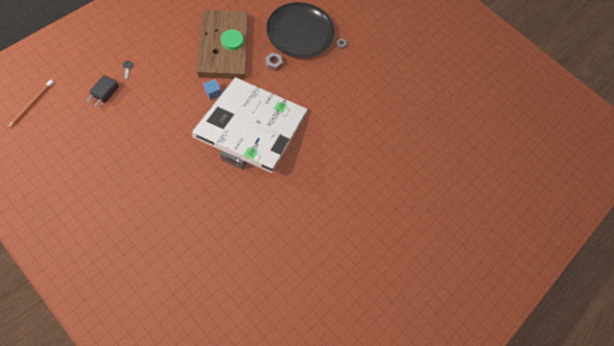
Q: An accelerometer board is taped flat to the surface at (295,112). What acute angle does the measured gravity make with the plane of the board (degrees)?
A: 77
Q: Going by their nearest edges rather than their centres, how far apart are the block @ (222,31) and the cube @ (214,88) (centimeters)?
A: 2.0
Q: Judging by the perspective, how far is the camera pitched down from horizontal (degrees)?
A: 67
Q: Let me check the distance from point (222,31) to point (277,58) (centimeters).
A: 13.4
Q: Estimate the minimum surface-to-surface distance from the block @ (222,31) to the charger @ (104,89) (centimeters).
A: 15.6
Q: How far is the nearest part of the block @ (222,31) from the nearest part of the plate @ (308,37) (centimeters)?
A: 4.1
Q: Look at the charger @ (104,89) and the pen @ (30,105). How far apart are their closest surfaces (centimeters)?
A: 8.2
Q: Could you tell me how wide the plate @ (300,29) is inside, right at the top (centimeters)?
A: 14.9
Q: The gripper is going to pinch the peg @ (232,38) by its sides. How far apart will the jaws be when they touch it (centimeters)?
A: 4.5
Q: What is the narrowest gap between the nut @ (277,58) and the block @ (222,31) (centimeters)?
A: 4.2
